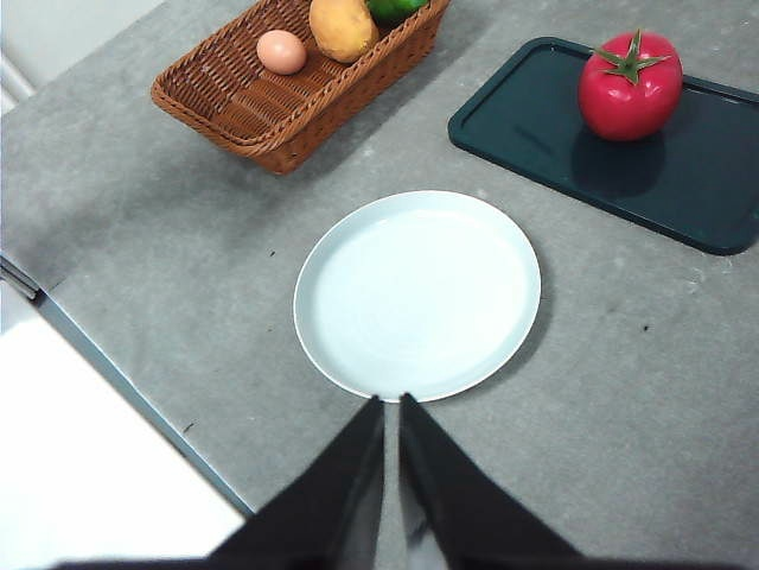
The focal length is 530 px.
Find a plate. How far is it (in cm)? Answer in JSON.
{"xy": [357, 254], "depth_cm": 44.2}
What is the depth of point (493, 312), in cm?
38.7
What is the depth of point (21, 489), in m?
0.396
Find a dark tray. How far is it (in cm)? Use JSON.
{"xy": [664, 178], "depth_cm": 41.8}
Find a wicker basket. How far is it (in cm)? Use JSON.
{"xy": [255, 107], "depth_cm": 58.2}
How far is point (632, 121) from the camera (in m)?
0.408
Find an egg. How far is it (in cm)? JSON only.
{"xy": [281, 50], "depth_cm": 56.2}
